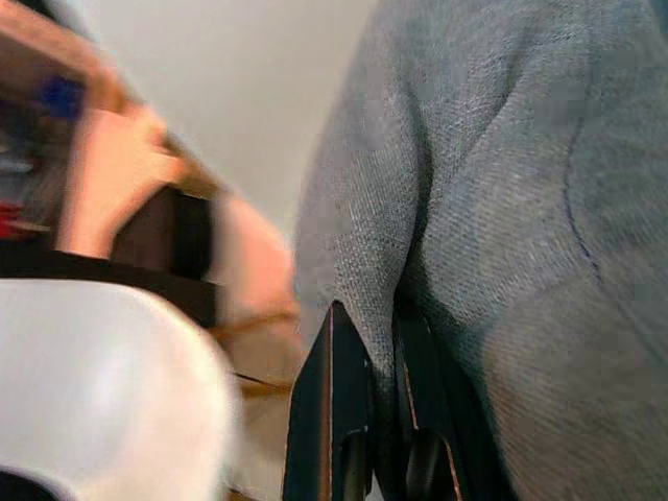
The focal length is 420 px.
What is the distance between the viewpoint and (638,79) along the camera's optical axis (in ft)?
0.34

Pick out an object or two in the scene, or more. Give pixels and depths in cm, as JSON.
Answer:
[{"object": "grey fabric pillow", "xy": [501, 209], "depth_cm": 9.0}]

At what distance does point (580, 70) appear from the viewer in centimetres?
10.2

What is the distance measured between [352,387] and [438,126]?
0.07 metres

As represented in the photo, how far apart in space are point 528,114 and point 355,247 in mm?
51

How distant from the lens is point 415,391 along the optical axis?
0.08m

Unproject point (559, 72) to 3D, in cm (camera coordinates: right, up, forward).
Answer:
(5.4, 4.1, 10.1)

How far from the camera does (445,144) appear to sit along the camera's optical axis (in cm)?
10.7

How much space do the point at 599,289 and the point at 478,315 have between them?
0.080 ft

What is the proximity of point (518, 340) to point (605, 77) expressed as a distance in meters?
0.07

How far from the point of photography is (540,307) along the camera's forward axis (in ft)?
0.26

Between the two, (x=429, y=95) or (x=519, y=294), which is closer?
(x=519, y=294)

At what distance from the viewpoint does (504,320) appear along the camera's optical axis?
82 mm

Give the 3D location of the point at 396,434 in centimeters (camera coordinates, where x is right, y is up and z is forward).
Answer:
(1.2, -3.7, 8.2)

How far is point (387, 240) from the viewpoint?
0.323 ft

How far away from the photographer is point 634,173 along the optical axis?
0.283ft
